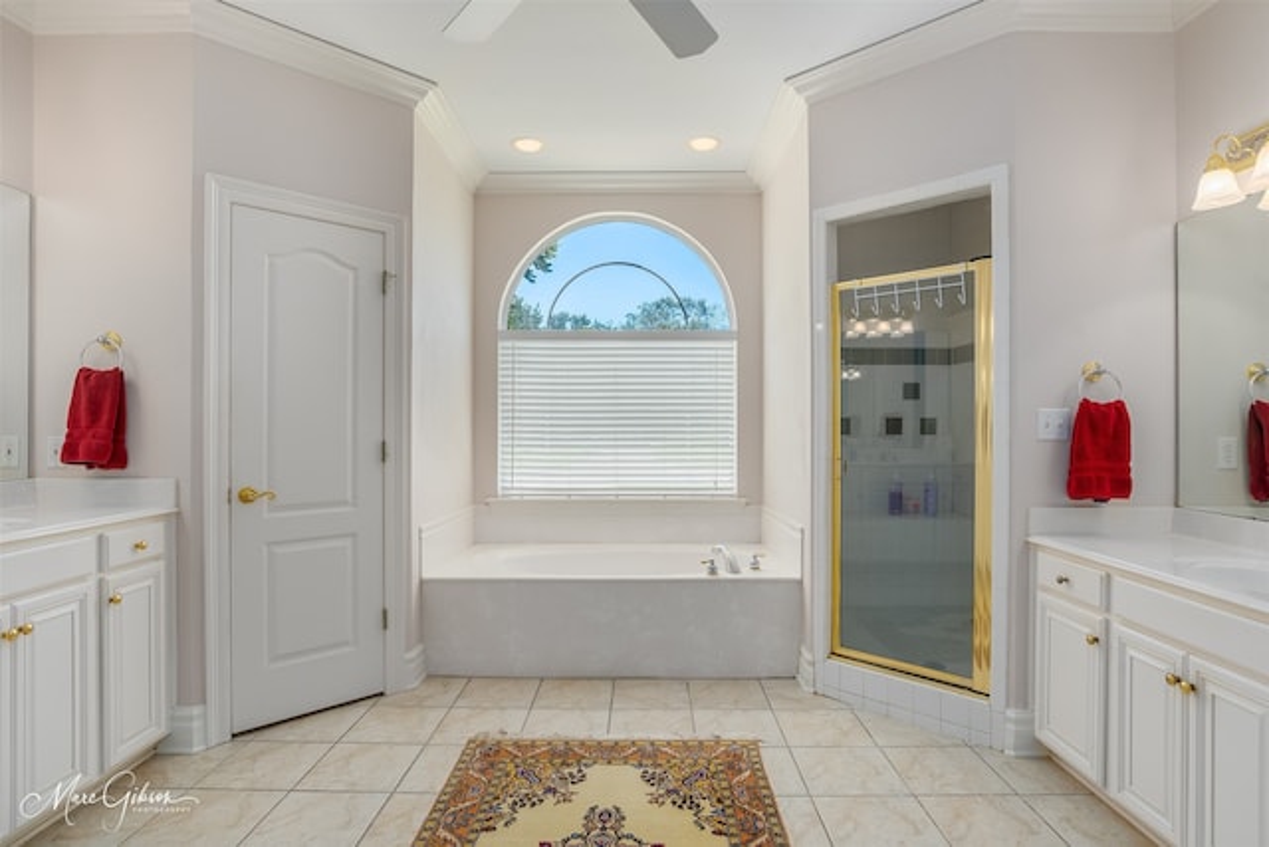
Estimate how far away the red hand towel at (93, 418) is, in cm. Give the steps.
Endpoints: (93, 367), (93, 469)
True size ≈ 36.6 cm
Size in pixels = 469 - 367 = 102 px
Focal length ≈ 680 px
Depth = focal length * true size / size in pixels = 680 * 36.6 / 102 = 244.0 cm
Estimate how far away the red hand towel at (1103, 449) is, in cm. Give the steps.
Endpoints: (1099, 401), (1099, 501)
True size ≈ 35.9 cm
Size in pixels = 501 - 401 = 100 px
Depth = focal length * true size / size in pixels = 680 * 35.9 / 100 = 244.1 cm
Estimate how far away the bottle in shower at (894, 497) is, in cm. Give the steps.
Endpoints: (895, 478), (895, 516)
True size ≈ 17.2 cm
Size in pixels = 516 - 478 = 38 px
Depth = focal length * true size / size in pixels = 680 * 17.2 / 38 = 307.8 cm
